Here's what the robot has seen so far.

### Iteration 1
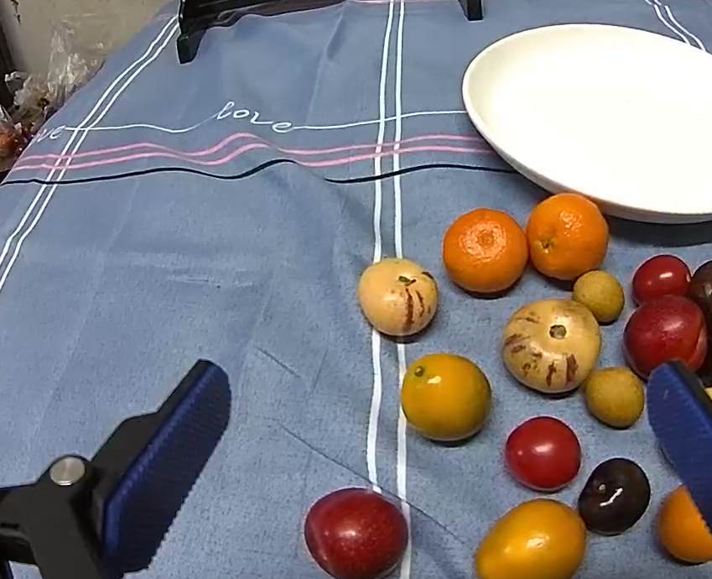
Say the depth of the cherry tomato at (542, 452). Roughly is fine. 19 centimeters

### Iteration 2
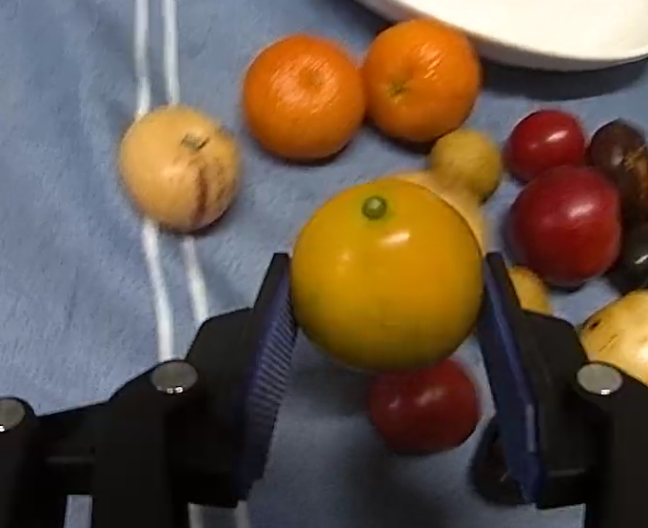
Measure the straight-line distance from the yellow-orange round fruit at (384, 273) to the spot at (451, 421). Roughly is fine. 8 centimeters
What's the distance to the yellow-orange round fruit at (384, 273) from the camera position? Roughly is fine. 10 centimeters
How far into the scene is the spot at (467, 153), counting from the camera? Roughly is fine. 20 centimeters
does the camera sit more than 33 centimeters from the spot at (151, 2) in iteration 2 no
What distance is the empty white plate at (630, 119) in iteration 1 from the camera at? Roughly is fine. 34 centimeters
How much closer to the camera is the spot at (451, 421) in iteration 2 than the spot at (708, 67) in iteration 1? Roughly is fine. 18 centimeters
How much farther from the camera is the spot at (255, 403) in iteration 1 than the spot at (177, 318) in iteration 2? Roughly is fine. 7 centimeters
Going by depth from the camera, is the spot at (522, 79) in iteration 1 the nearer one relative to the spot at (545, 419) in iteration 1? no
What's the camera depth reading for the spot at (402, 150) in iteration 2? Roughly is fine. 22 centimeters
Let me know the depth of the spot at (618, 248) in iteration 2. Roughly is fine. 19 centimeters
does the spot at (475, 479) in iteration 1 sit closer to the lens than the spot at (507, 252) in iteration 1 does yes
